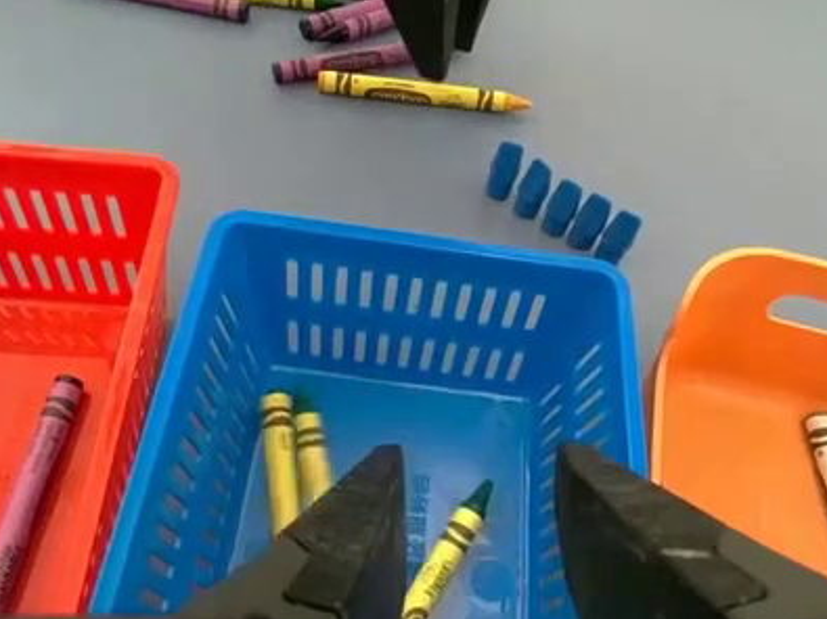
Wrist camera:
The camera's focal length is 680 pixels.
Along the tool's pointing axis, how far past the tip is the blue tray near (x=371, y=327)? Roughly is fine. Answer in a sentence. Along the tool axis, the blue tray near (x=371, y=327) sits beyond the tool tip by 10 cm.
Checking alignment with the blue tray near (x=371, y=327): does the arm go left or right? Answer in a sentence. With respect to the fingers, the blue tray near (x=371, y=327) is located on the left.
